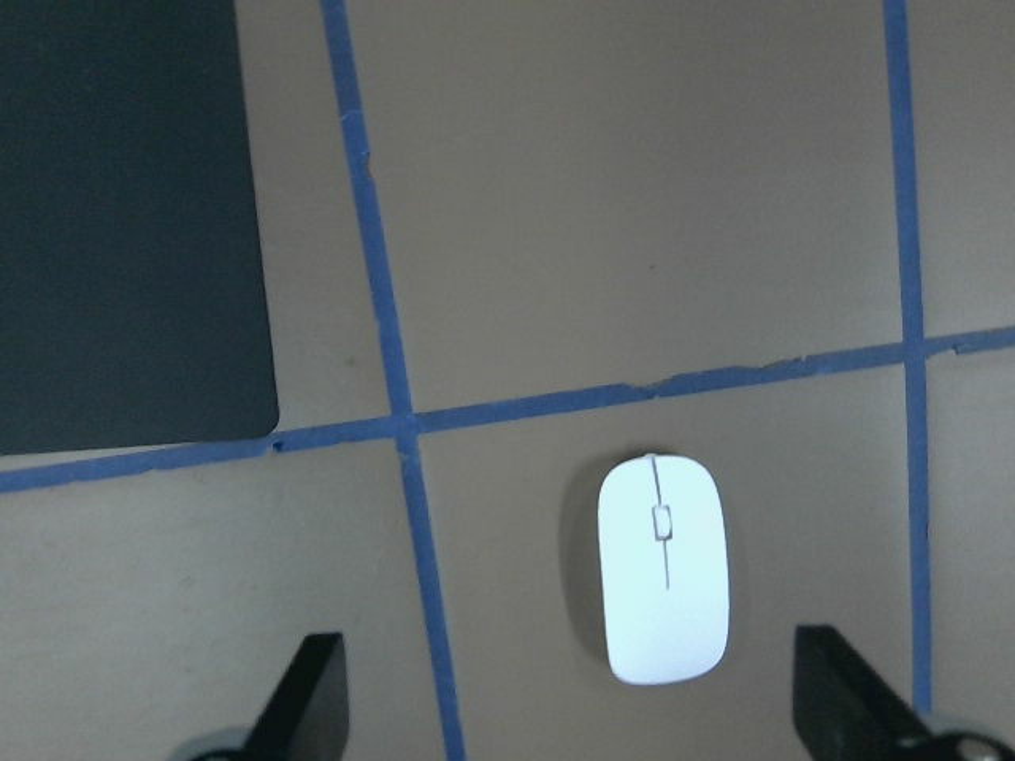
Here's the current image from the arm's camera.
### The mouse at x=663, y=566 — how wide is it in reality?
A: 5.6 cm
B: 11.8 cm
A

